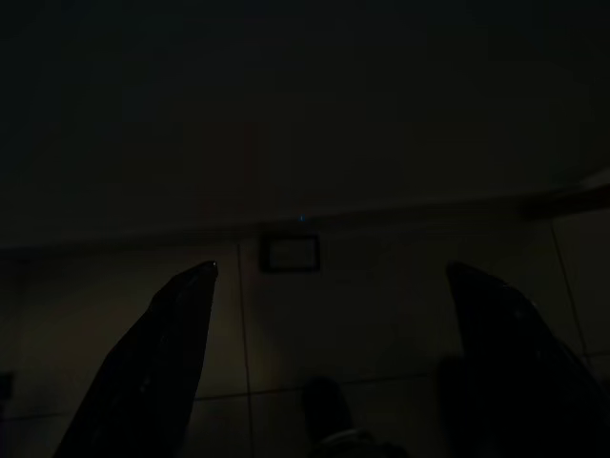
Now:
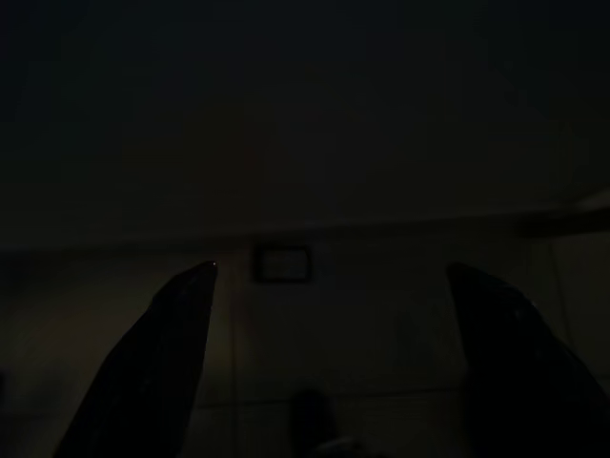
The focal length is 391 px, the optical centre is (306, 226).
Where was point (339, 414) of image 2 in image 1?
[353, 399]
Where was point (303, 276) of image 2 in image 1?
[311, 264]
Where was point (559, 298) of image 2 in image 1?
[562, 276]
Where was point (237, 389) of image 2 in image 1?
[251, 379]
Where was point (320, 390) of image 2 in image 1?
[333, 376]
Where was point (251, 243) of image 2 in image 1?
[258, 233]
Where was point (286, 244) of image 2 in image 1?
[293, 233]
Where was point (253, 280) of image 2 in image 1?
[261, 269]
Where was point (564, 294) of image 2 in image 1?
[568, 272]
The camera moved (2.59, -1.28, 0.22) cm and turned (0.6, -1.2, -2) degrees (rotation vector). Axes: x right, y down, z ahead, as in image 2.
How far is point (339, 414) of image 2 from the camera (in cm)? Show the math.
Same point in image 1: (353, 399)
Lens distortion: small
Corrected for the turn = (353, 399) rotated by (-0.6, 1.2, 2) degrees = (355, 406)
Shift in x = 355 - 339 = 16 px
Pixels from centre = 355 - 306 = 49 px
Depth = (focal length × move right - pixels from centre × move ahead) / shift = (391 × 2.59 - 49 × 0.22) / 16 = (1012.69 - 10.78) / 16 = 1001.91 / 16 = 62.6 cm
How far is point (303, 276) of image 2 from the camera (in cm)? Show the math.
Same point in image 1: (311, 264)
Lens distortion: small
Corrected for the turn = (311, 264) rotated by (-0.6, 1.2, 2) degrees = (318, 268)
Shift in x = 318 - 303 = 15 px
Pixels from centre = 318 - 306 = 12 px
Depth = (focal length × move right - pixels from centre × move ahead) / shift = (391 × 2.59 - 12 × 0.22) / 15 = (1012.69 - 2.64) / 15 = 1010.05 / 15 = 67.3 cm
